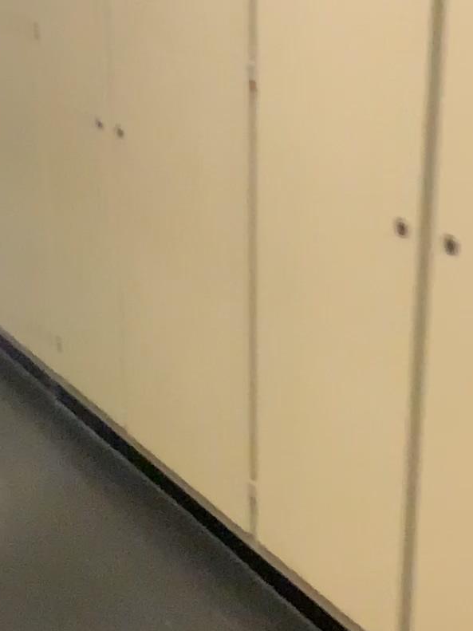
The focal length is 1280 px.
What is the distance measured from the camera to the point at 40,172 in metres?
3.76

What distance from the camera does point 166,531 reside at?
10.4 feet

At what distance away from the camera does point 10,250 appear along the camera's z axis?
412 cm

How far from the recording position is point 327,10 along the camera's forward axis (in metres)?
2.27

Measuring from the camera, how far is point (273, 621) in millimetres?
2767

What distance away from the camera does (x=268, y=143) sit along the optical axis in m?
2.53

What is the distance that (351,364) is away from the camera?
2.37 metres

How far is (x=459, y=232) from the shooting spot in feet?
6.66

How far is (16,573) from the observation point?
2.97m
